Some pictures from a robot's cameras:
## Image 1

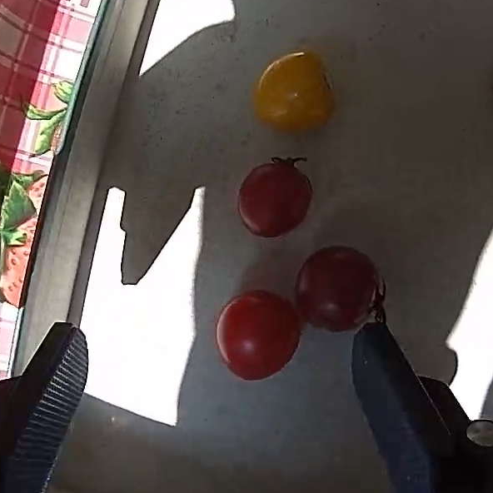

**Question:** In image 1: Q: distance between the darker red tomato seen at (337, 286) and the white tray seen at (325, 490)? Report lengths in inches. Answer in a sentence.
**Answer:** The real-world distance between the darker red tomato seen at (337, 286) and the white tray seen at (325, 490) is approximately 2.6in.

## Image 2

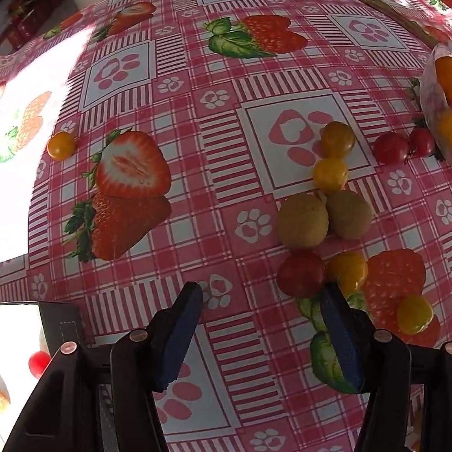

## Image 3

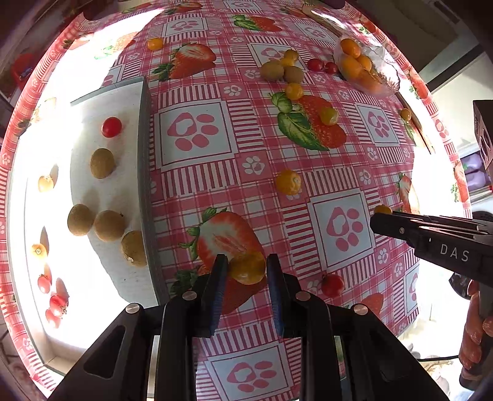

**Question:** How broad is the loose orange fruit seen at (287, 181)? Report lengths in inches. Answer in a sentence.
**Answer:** From the image, the width of the loose orange fruit seen at (287, 181) is estimated at 0.9in.

